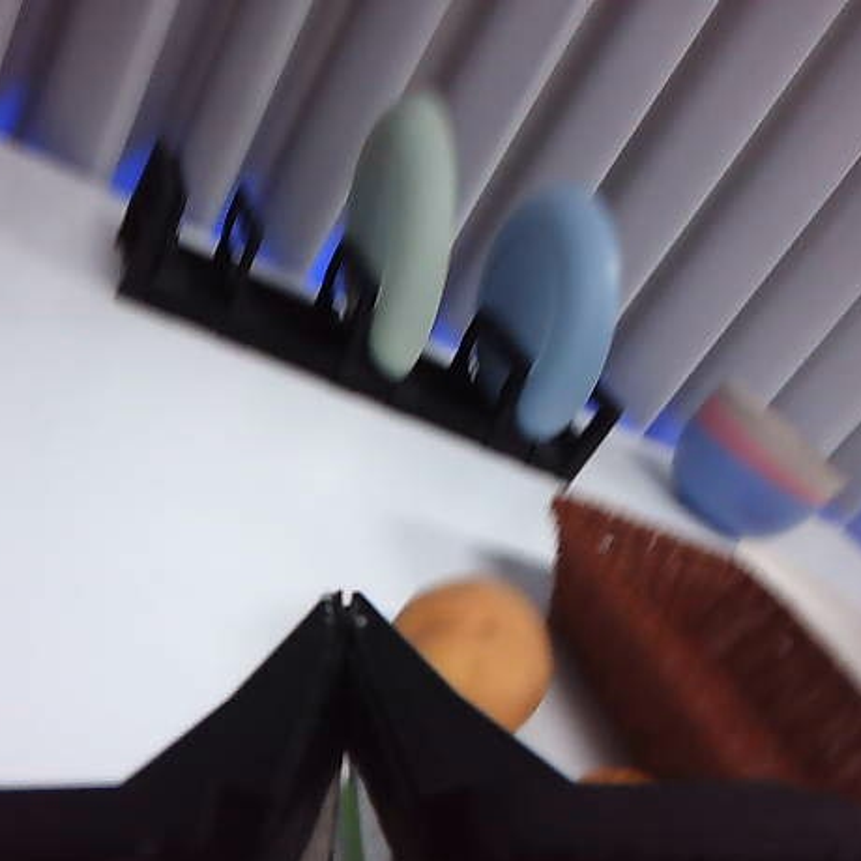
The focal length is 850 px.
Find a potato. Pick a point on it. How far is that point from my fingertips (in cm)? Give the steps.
Where the fingertips would meet: at (343, 622), depth ~ 13.3 cm
Potato: at (480, 646), depth ~ 31.5 cm
Ahead = object depth - fingertip depth = 31.5 - 13.3 = 18.2 cm
Right of the fingertips ~ 5.1 cm
Down from the fingertips ~ 4.6 cm
Total distance = sqrt(ahead**2 + right**2 + down**2) = sqrt(18.2**2 + 5.1**2 + 4.6**2) = 19.5 cm
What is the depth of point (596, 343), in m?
0.62
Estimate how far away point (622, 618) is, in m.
0.42
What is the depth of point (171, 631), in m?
0.33
